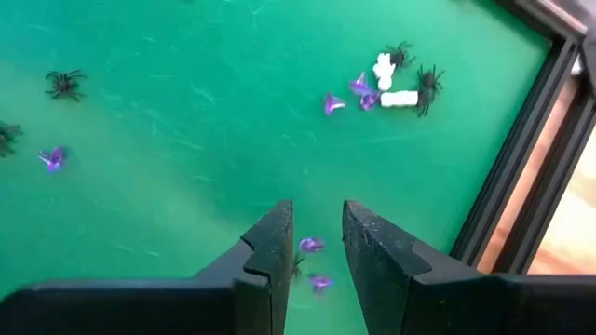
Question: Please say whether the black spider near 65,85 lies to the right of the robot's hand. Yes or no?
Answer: no

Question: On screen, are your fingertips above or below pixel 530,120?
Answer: below

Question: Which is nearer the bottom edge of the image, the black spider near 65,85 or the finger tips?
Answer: the finger tips

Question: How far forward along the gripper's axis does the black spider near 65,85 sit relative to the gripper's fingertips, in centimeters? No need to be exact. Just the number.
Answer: 18

